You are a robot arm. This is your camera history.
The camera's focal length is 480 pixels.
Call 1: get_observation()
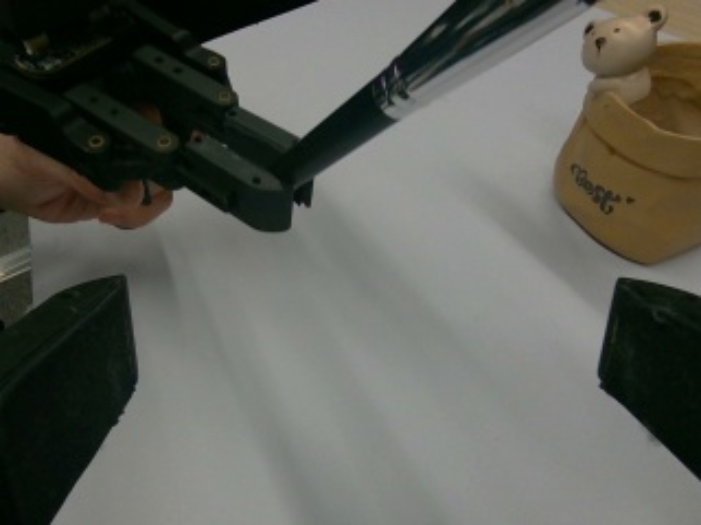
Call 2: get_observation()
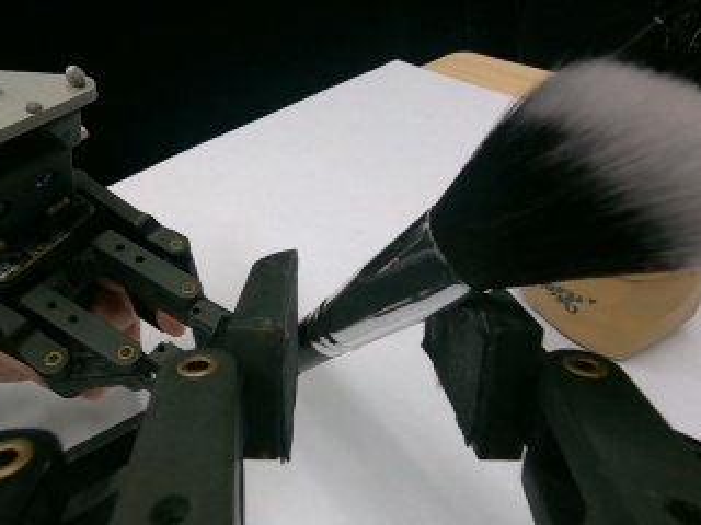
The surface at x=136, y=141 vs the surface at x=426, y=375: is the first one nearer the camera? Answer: no
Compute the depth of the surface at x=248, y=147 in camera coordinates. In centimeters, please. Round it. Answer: 49
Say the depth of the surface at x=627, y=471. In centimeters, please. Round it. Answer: 5
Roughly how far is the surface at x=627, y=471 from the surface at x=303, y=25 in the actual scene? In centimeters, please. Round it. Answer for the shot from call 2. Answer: 95
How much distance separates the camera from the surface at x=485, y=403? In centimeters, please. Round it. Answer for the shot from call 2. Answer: 8
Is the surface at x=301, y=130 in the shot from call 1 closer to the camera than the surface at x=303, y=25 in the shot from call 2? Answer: yes
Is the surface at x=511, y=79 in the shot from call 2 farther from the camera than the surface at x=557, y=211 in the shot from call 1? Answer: yes
